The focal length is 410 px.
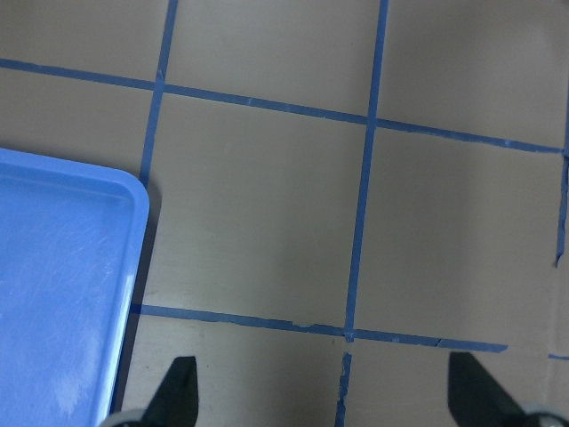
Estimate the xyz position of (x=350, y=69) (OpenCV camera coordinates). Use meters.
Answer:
(0.073, -0.167, 0.475)

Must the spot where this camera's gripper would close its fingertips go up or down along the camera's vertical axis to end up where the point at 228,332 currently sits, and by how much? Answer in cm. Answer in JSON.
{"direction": "down", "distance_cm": 6.7}

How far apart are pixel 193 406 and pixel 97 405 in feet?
1.112

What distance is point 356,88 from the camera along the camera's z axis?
474 millimetres

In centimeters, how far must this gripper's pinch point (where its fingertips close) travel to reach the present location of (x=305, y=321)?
29.4

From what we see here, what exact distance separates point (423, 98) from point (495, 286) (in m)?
0.233

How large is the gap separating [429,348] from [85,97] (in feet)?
1.526

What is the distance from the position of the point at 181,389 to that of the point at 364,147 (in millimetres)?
387

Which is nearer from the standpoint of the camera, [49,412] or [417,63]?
[49,412]

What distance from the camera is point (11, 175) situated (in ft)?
1.391

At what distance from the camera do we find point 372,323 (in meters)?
0.456

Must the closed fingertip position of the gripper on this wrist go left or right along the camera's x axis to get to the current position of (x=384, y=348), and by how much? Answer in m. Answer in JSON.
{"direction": "right", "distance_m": 0.095}

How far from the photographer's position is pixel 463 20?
495mm

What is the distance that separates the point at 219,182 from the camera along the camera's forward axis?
0.449 meters

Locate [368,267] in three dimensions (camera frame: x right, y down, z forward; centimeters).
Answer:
(9.1, 5.8, 46.0)

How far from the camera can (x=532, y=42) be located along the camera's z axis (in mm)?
502

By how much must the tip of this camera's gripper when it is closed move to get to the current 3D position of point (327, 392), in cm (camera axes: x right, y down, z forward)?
(3.1, 13.4, 28.4)

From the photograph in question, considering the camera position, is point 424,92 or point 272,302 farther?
point 424,92

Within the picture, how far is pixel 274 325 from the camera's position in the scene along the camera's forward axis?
44.4 cm

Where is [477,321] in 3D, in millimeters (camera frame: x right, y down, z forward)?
(217, 121, 468)

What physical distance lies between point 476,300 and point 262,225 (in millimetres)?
258

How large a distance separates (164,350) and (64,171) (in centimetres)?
20.8

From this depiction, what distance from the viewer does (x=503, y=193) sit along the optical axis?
0.483 metres

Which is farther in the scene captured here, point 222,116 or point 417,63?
point 417,63

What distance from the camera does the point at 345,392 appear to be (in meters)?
0.447
